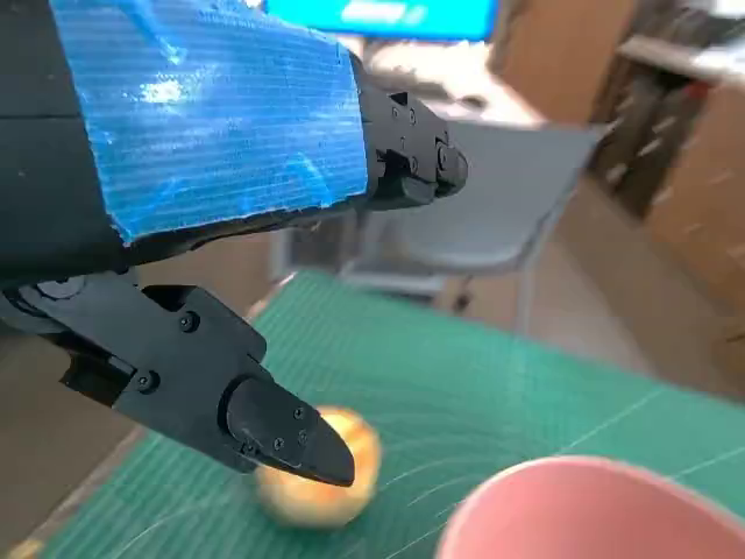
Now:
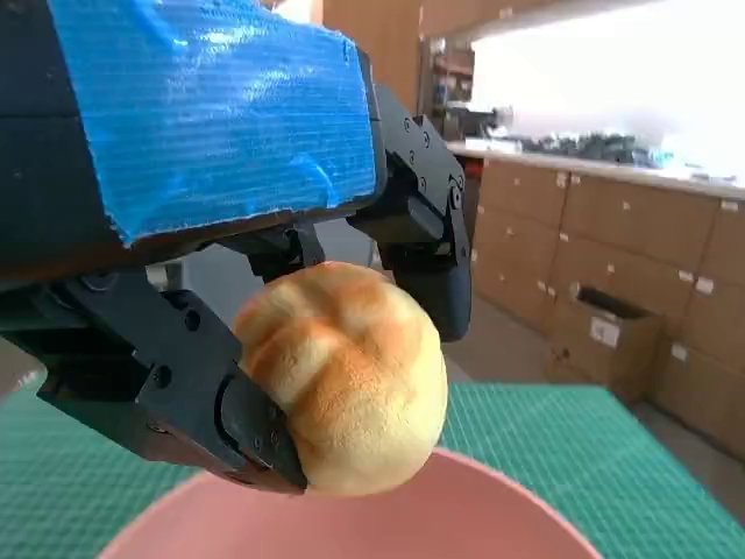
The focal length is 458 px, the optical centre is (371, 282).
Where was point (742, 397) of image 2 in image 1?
out of view
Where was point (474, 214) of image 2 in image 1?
[676, 148]
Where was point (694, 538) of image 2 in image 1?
out of view
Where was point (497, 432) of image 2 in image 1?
[710, 454]
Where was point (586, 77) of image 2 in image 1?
out of view
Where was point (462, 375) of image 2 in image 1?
[613, 323]
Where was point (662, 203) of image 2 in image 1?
out of view
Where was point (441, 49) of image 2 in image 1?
out of view
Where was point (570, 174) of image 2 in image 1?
out of view
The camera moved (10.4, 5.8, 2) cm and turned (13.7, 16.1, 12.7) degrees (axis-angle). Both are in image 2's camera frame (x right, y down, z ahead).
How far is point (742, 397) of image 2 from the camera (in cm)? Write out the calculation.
In image 1: out of view, so can't triangulate
Depth ≈ 140.8 cm
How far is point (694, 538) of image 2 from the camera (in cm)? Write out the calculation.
In image 1: out of view, so can't triangulate
Depth ≈ 30.8 cm
